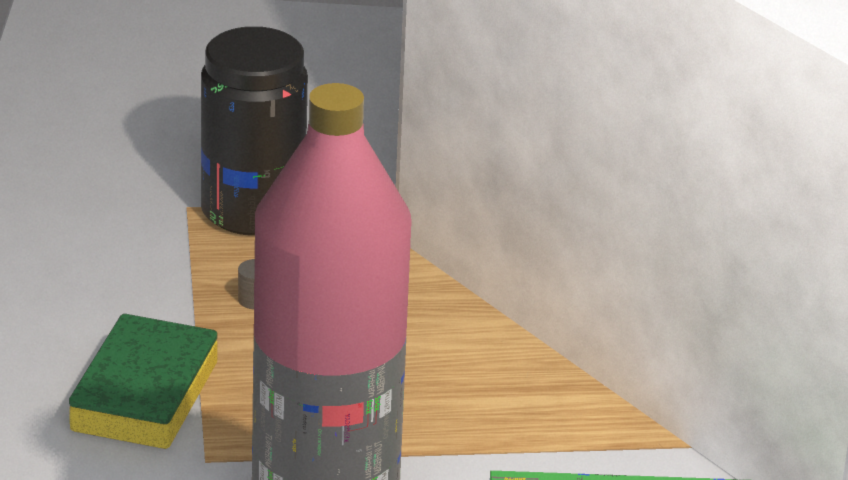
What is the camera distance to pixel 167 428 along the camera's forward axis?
1.947 meters

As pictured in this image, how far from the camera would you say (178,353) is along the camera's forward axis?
2000 millimetres

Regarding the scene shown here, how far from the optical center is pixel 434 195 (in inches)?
83.35

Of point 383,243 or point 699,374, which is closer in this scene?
point 383,243

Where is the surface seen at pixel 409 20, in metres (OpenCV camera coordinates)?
(-0.010, -0.145, 2.074)

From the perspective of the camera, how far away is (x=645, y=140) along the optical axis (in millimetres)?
1917

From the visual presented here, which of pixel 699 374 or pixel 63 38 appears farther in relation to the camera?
pixel 63 38

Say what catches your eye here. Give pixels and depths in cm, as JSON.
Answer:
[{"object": "jar", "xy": [248, 120], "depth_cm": 210.9}, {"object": "bottle", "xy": [330, 306], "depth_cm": 174.1}]

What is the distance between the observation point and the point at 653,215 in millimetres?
1935

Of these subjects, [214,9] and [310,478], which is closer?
[310,478]

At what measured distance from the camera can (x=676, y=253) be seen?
192.9cm

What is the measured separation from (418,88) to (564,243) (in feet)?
0.518

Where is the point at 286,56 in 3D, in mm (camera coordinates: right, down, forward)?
(-93, -124, 2114)

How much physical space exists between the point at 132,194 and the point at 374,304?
496 millimetres

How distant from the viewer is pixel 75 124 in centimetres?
228.4

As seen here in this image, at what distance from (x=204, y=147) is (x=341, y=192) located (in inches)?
17.29

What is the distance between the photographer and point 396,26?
7.960 ft

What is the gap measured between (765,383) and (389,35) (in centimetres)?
61.4
